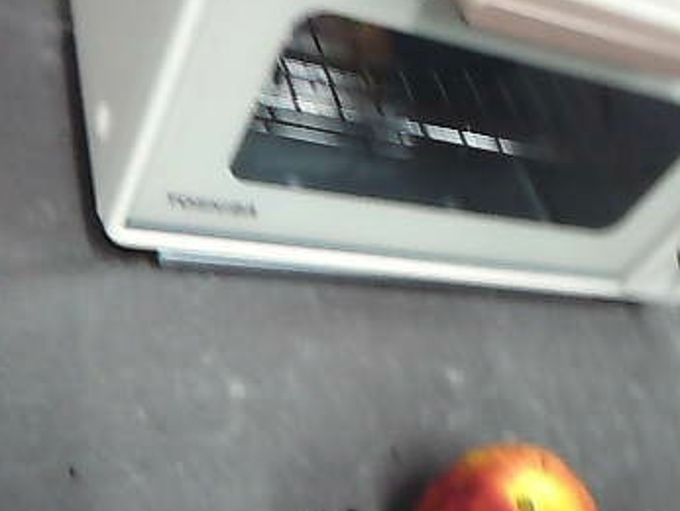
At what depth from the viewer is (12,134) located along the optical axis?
17.66 inches

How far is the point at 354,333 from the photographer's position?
454mm

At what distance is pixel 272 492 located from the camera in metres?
0.369

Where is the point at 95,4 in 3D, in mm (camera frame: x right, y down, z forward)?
(-117, -120, 439)

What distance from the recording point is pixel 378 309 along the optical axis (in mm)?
475

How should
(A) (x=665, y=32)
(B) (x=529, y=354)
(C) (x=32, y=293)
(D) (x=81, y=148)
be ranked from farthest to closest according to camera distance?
(B) (x=529, y=354) → (D) (x=81, y=148) → (C) (x=32, y=293) → (A) (x=665, y=32)

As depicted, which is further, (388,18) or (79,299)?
(79,299)

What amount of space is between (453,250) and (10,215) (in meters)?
0.216

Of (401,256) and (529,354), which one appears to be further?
(529,354)

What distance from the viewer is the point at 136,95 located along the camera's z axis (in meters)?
0.354

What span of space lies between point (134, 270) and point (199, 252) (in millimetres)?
36

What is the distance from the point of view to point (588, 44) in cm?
33.4

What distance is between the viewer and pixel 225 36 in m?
0.323

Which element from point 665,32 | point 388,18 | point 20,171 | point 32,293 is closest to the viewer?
point 388,18

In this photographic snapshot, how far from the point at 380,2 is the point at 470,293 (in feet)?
0.749

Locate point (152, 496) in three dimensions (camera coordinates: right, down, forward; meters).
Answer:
(-0.074, 0.095, 0.344)

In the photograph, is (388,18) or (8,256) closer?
(388,18)

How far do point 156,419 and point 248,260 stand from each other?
0.308 ft

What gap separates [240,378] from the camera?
40.3 cm

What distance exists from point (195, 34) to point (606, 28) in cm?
14.9

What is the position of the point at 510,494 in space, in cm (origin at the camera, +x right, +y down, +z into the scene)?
(6.5, 9.2, 33.7)

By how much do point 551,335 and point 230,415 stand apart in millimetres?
221

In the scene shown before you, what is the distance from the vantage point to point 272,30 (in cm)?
32.6
